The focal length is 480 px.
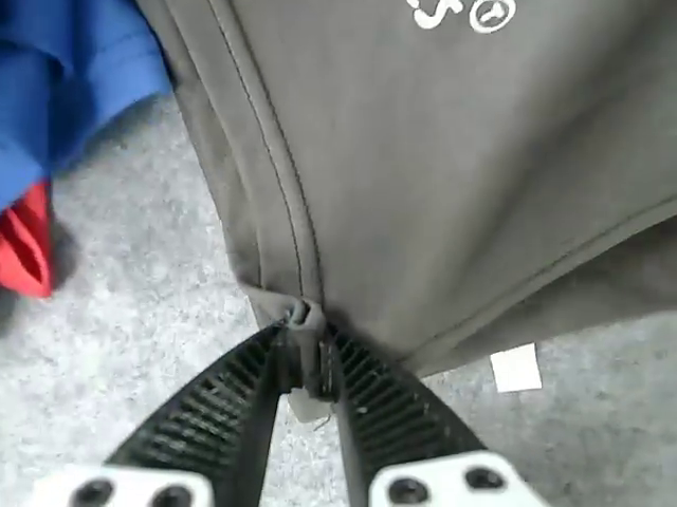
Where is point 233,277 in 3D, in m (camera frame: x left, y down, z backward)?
(0.032, 0.009, -0.166)

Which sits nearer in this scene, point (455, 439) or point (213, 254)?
point (455, 439)

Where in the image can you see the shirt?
(444, 158)

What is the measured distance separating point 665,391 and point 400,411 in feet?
0.41

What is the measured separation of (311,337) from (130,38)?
97mm

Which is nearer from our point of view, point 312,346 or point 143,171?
point 312,346

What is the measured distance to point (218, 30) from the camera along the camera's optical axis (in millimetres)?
132

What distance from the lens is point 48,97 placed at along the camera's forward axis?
0.454ft

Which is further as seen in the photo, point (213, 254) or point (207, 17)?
point (213, 254)

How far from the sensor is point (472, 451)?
0.08 meters

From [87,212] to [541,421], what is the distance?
17.3 centimetres

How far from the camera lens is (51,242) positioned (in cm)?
16.9

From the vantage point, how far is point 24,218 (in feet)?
0.53

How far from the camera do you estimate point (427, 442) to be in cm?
8.6

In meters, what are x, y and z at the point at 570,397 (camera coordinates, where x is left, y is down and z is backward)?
(-0.084, 0.051, -0.166)

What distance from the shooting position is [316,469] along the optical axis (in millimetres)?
176

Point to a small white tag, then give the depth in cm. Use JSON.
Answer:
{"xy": [515, 368], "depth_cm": 16.5}

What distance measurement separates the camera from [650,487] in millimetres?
169

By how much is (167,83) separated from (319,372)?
9.1 centimetres
